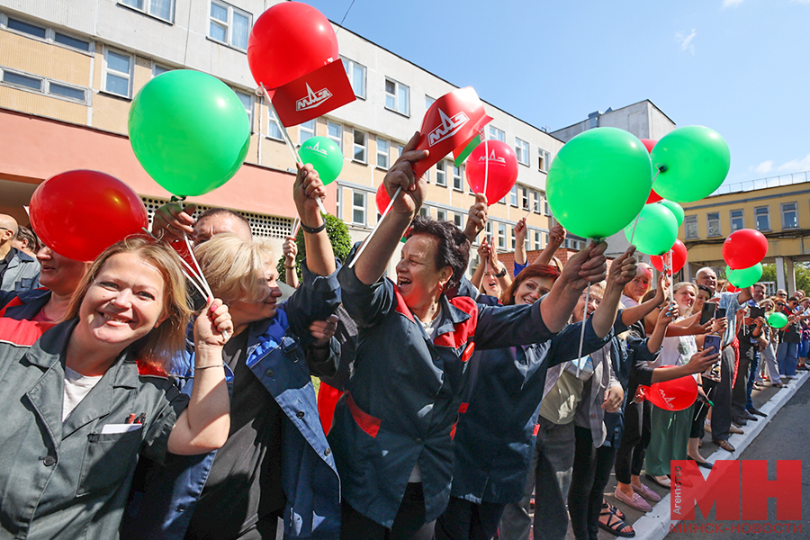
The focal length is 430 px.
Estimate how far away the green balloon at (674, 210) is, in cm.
371.3
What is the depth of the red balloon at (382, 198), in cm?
353.3
